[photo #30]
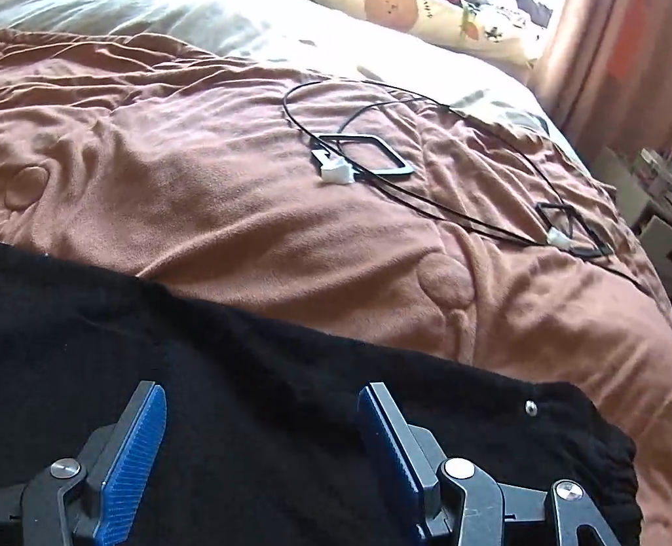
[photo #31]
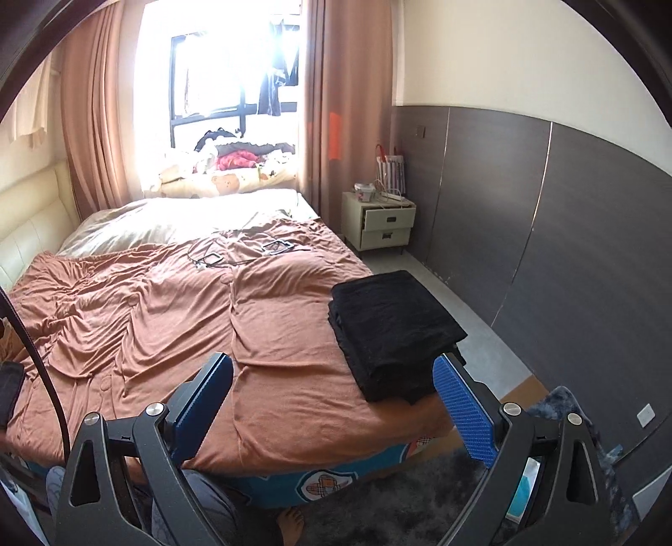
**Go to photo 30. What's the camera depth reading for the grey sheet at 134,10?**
It's roughly 0.588 metres from the lens.

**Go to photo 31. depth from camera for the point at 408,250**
Roughly 2.038 metres.

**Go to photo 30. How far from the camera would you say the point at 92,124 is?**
The camera is 0.376 metres from the point at 92,124.

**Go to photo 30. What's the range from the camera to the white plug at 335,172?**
0.379 metres from the camera.

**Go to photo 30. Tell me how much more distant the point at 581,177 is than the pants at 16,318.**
Around 0.374 metres, I think.

